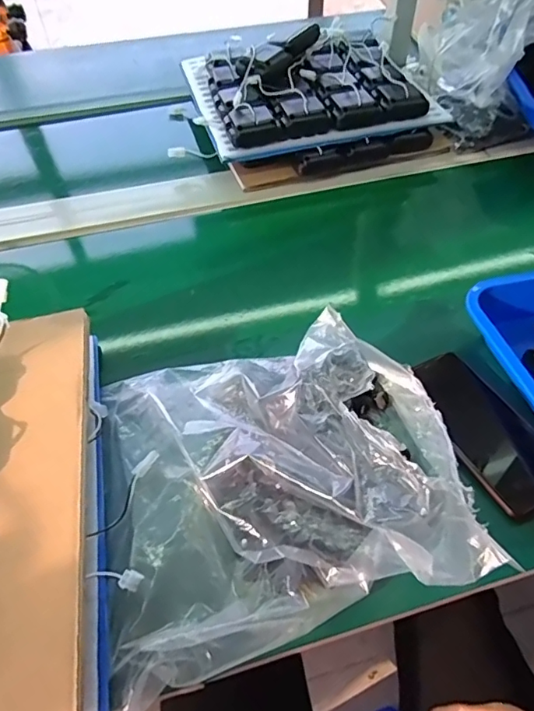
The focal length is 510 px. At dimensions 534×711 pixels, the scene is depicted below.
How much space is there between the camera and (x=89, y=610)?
0.365 metres

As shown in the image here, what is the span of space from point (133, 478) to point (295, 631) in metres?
0.169

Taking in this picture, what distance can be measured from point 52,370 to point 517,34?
28.77 inches

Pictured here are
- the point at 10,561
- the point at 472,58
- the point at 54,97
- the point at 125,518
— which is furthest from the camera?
the point at 54,97

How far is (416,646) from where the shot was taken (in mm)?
559

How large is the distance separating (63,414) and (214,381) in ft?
0.453

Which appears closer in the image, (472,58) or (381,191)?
(472,58)

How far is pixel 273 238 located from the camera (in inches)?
34.99

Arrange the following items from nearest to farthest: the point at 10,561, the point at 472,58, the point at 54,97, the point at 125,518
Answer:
the point at 10,561, the point at 125,518, the point at 472,58, the point at 54,97

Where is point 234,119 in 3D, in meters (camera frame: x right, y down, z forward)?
(-0.046, -0.333, 0.716)

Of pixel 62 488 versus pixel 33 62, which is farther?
pixel 33 62

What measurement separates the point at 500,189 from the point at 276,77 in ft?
1.328

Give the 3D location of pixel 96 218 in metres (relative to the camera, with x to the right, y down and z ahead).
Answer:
(-0.265, -0.212, 0.787)

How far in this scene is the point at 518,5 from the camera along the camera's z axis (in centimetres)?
66.1

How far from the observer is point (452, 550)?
360 millimetres

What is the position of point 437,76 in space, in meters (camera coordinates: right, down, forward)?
(0.285, -0.466, 0.848)

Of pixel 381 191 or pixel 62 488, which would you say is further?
pixel 381 191

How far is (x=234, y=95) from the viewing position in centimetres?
72.7

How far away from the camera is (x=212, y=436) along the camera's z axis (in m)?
0.404

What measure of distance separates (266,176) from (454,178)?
0.318m

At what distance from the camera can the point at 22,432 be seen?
407 mm

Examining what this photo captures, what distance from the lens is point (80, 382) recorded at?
0.438 meters

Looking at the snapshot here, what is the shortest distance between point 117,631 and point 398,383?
31.0 cm
